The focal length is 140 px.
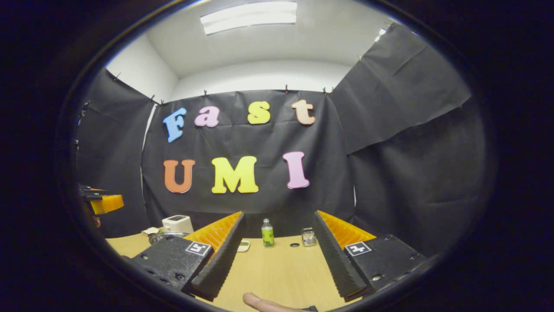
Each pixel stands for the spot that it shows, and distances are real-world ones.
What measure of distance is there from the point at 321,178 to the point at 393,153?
0.591 m

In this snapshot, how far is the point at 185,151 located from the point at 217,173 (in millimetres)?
369

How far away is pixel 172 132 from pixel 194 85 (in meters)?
1.109

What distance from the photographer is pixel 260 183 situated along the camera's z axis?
39.72 inches

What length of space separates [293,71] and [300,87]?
0.717 m

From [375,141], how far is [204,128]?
1.295 meters

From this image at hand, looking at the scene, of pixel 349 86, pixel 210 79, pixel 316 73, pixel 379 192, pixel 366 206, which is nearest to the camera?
pixel 379 192

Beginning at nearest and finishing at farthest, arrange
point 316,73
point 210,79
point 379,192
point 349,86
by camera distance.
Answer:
point 379,192 → point 349,86 → point 210,79 → point 316,73

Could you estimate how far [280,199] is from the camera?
982 mm

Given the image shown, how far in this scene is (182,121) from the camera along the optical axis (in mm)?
1014

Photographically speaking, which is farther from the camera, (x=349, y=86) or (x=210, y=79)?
(x=210, y=79)

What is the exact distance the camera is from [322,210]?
964 mm

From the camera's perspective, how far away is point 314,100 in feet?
4.018

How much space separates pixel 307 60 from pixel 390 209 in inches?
106.23

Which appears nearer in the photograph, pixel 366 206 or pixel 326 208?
pixel 366 206

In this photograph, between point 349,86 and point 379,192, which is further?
point 349,86

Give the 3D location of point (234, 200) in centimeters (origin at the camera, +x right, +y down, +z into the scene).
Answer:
(-32.6, 35.1, 96.4)

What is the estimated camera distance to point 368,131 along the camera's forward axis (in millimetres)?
751

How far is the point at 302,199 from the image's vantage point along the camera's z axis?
0.988 meters

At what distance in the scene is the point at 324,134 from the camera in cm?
111.2

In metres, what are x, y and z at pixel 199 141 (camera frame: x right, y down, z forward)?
(-0.661, -0.169, 1.030)

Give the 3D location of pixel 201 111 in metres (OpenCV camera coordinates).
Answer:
(-0.701, -0.501, 1.076)

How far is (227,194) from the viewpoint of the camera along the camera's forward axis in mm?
973
